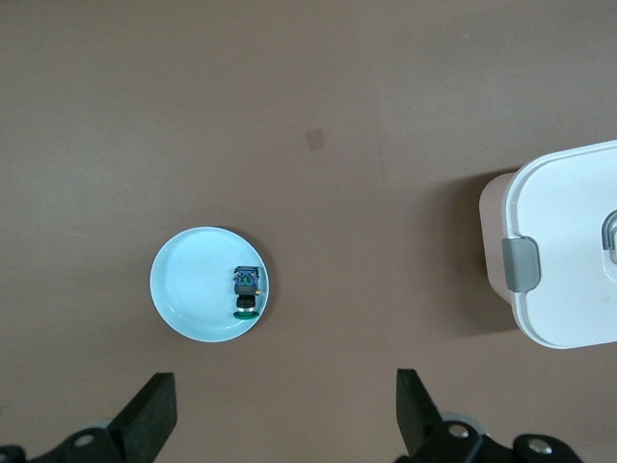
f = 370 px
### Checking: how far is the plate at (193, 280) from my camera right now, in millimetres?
It's about 589 mm away.

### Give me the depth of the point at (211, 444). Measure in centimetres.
It's roughly 63 cm from the lens.

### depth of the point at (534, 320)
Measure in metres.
0.44 m.

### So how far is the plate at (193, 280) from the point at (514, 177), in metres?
Around 0.47 m.

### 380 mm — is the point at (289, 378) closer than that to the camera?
no

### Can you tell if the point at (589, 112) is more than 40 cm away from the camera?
yes

